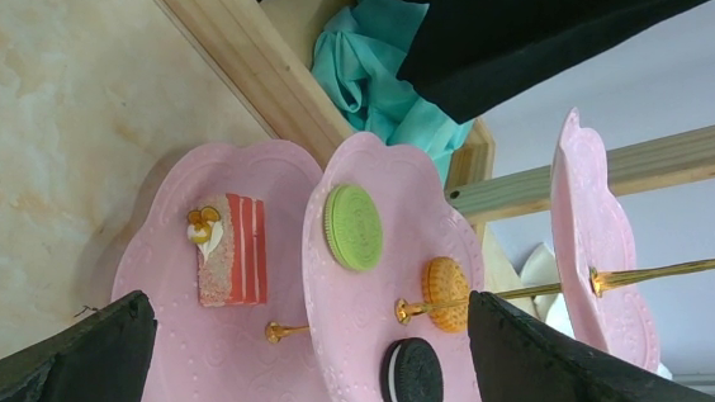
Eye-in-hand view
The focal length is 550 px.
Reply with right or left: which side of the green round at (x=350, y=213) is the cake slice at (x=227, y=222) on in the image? left
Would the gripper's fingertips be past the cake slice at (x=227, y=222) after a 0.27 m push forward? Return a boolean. true
